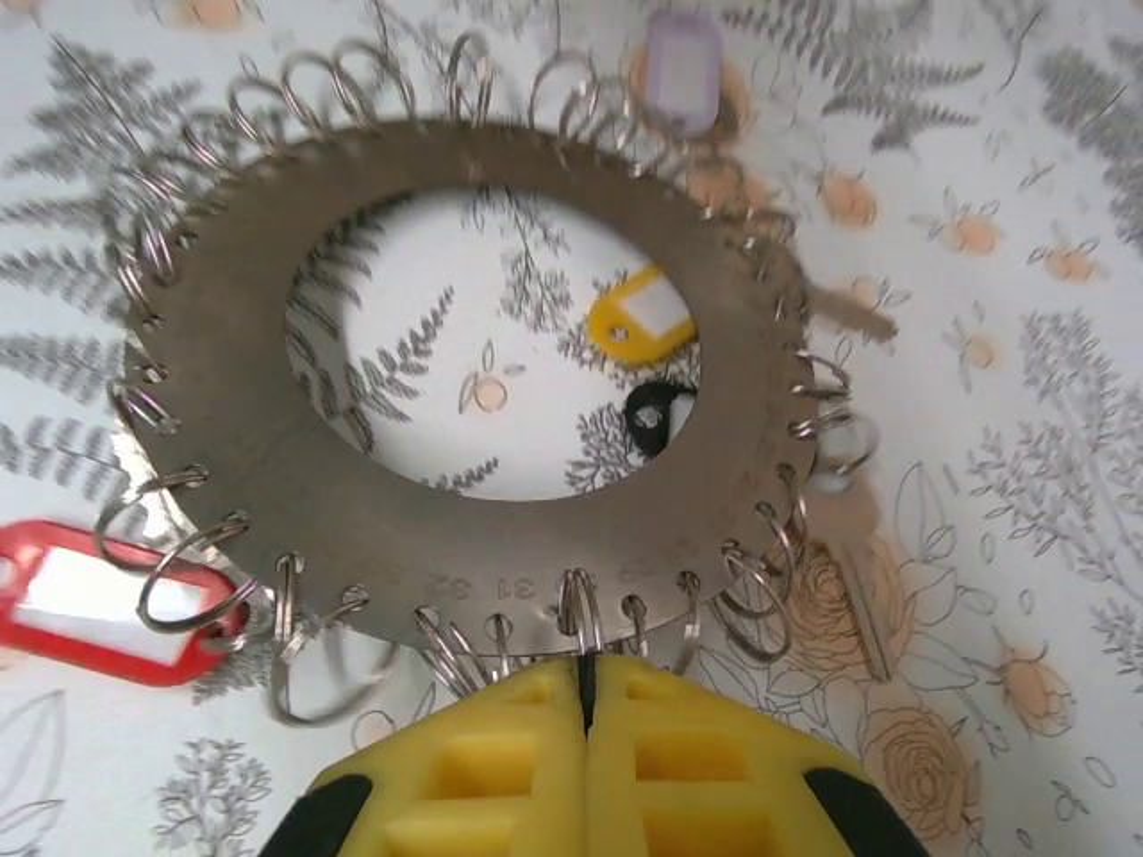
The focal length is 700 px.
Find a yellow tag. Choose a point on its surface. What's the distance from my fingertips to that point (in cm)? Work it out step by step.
Where the fingertips would meet: pixel (585, 693), depth ≈ 9.3 cm
Yellow tag: pixel (643, 318), depth ≈ 16.9 cm
Ahead = object depth − fingertip depth = 16.9 − 9.3 = 7.6 cm
Right of the fingertips ≈ 1.5 cm
Down from the fingertips ≈ -6.2 cm
Straight-line distance = √(ahead² + right² + down²) = √(7.6² + 1.5² + (-6.2)²) = 9.9 cm
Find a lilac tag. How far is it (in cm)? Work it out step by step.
Position in the image: (677, 43)
Opposite edges: (647, 73), (720, 76)
Apparent size = √((720 − 647)² + (76 − 73)²) = 73 px
Actual size ≈ 2.2 cm
Distance from the camera = focal length × actual size ÷ apparent size = 700 × 2.2 ÷ 73 = 21.1 cm
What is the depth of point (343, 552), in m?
0.122
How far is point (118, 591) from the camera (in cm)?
12.7
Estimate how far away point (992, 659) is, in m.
0.164
